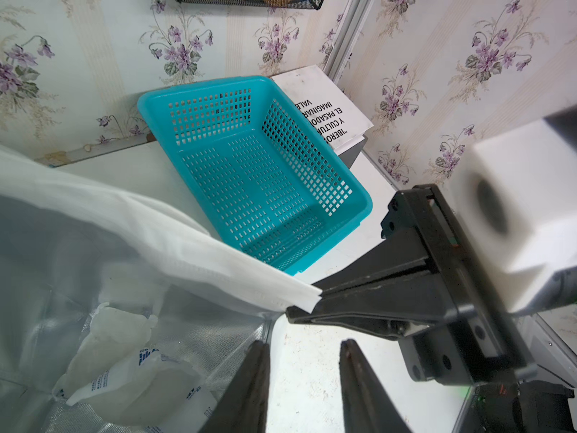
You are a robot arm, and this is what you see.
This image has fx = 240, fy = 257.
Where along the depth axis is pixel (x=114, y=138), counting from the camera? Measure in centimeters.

roughly 47.8 cm

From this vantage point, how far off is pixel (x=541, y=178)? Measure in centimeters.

roughly 5.8 cm

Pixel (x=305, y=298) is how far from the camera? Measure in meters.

roughly 0.125 m

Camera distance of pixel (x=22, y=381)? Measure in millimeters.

roughly 269 mm

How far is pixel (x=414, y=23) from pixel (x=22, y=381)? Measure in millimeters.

roughly 839 mm

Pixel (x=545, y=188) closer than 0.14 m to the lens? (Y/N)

Y

